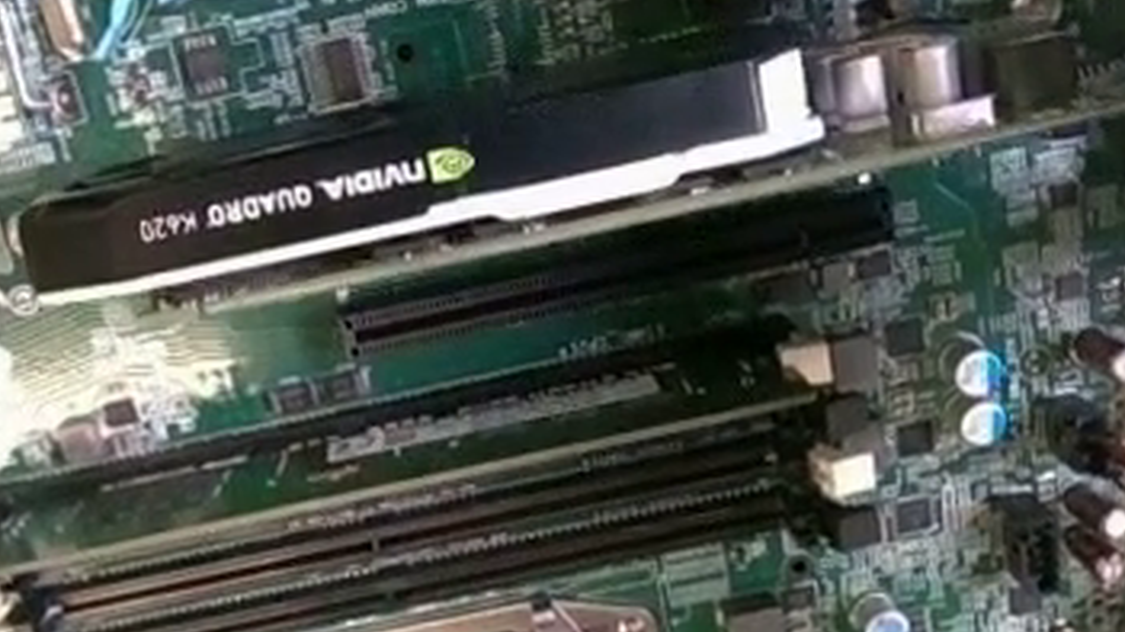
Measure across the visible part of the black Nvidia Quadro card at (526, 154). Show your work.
Real span ≈ 8.8 cm
Opposite edges: (22, 255), (808, 99)
Span in pixels = √((808 - 22)² + (255 - 99)²) = 801 px
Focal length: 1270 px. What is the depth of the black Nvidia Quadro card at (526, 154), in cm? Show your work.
Depth = focal length · real span / span in pixels = 1270 · 8.8 / 801 = 14.0 cm
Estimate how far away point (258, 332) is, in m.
0.212
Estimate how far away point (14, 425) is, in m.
0.217
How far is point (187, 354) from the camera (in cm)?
21.3
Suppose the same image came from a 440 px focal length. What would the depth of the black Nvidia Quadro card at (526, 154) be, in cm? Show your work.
Depth = focal length · real span / span in pixels = 440 · 8.8 / 801 = 4.8 cm
